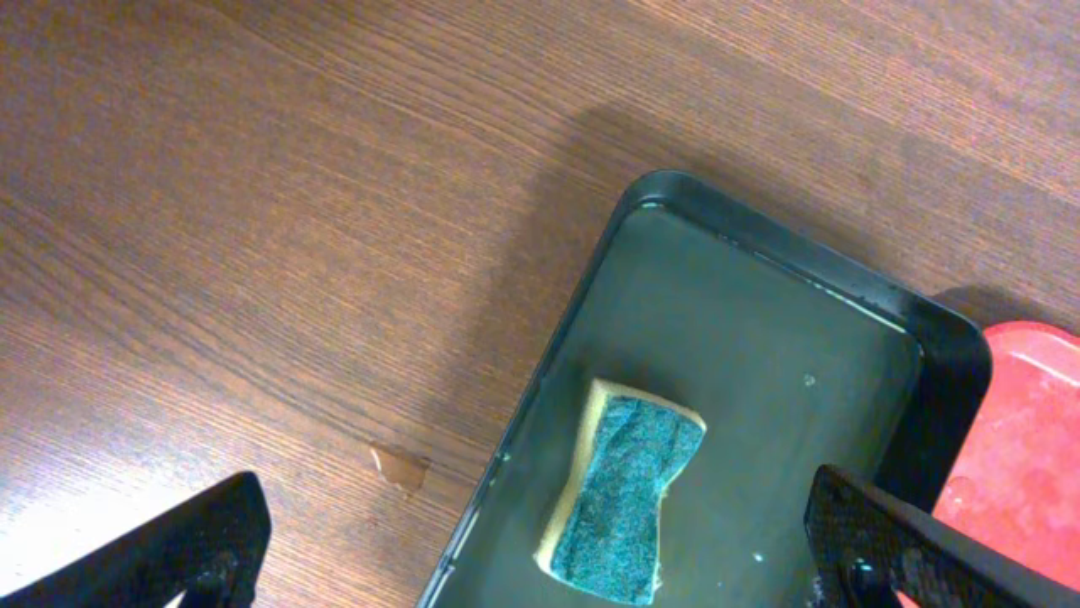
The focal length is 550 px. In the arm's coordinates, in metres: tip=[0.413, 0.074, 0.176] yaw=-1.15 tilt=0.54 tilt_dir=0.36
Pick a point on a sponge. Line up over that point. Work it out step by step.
Sponge: pixel (638, 433)
Where the gripper would land: (525, 402)
Offset right in the picture: about 0.051 m
Offset up in the picture: about -0.012 m
Picture right, in the arm's axes = (cos(yaw), sin(yaw)) = (cos(-1.15), sin(-1.15)) = (0.408, -0.913)
Picture up, in the arm's axes = (-sin(yaw), cos(yaw)) = (0.913, 0.408)
Move = offset right * picture right + offset up * picture up = 0.051 * (0.408, -0.913) + (-0.012) * (0.913, 0.408) = (0.010, -0.051) m
Goal = tip + move = (0.413, 0.074) + (0.010, -0.051) = (0.423, 0.023) m
Length of the move = sqrt(0.010^2 + (-0.051)^2) = 0.052 m
Lined up before the move (within 0.02 m)? 0.052 >= 0.02, so no
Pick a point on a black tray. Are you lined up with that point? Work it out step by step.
Black tray: pixel (726, 314)
Where the gripper would land: (525, 402)
Offset right in the picture: about 0.104 m
Offset up in the picture: about 0.044 m
Picture right, in the arm's axes = (cos(yaw), sin(yaw)) = (cos(-1.15), sin(-1.15)) = (0.408, -0.913)
Picture up, in the arm's axes = (-sin(yaw), cos(yaw)) = (0.913, 0.408)
Move = offset right * picture right + offset up * picture up = 0.104 * (0.408, -0.913) + 0.044 * (0.913, 0.408) = (0.083, -0.077) m
Goal = tip + move = (0.413, 0.074) + (0.083, -0.077) = (0.496, -0.003) m
Length of the move = sqrt(0.083^2 + (-0.077)^2) = 0.113 m
Lined up (within 0.02 m)? 0.113 >= 0.02, so no
